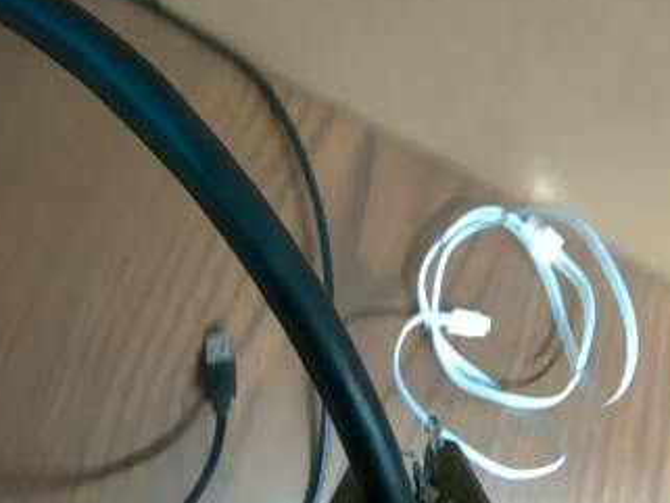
- From where the camera is, is the spot at pixel (241, 441) the more distant one compared to the spot at pixel (625, 220)?
= no
- What distance is the spot at pixel (368, 259) from the camera at (m)? Leave out the unit.
= 0.352
- Which has the larger distance to the camera, the spot at pixel (524, 395) or the spot at pixel (207, 453)?
= spot at pixel (524, 395)
- Give the depth of the spot at pixel (495, 97) relative to the camera. Measure in m. Leave out the unit.
= 0.301
- How far does the spot at pixel (443, 272) lie from the point of view of this shot (m)? Leave out the unit.
= 0.365
- How far would I have to move to get from the spot at pixel (368, 259) to the spot at pixel (207, 453) in a straight line (m)? Leave out the unit.
= 0.122
- So how far is the spot at pixel (524, 395) from the spot at pixel (241, 441) (m)? Leave out the unit.
= 0.159
